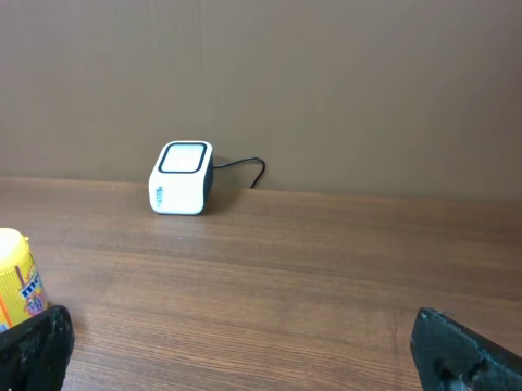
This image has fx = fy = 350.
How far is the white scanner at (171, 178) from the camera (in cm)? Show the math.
Physical span ≈ 10.0 cm
Edges: (149, 178), (212, 178)
Apparent span = 212 - 149 = 63 px
Distance from the camera = focal length * physical span / apparent span = 350 * 10.0 / 63 = 55.6 cm
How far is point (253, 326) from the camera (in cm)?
34.9
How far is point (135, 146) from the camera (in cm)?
69.1
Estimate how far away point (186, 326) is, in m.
0.352
